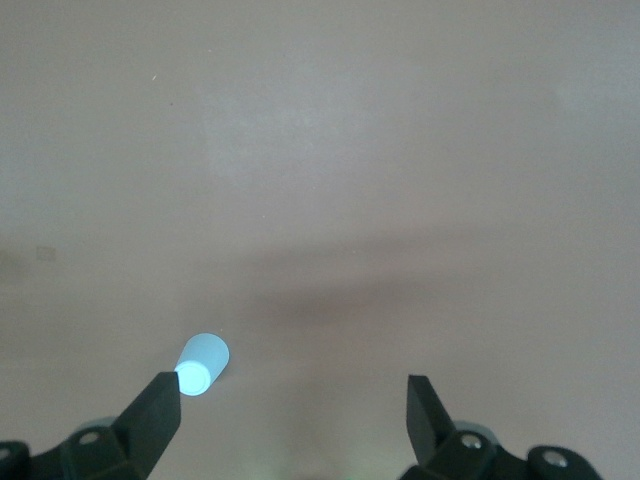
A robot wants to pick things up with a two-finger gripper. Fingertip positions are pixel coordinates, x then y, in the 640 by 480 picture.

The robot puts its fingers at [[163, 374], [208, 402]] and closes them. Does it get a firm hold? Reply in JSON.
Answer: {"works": false, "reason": "slips"}

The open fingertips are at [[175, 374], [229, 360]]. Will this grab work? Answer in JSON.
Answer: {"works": true}

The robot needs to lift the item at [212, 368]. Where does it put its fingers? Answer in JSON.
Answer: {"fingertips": [[176, 351], [223, 376]]}

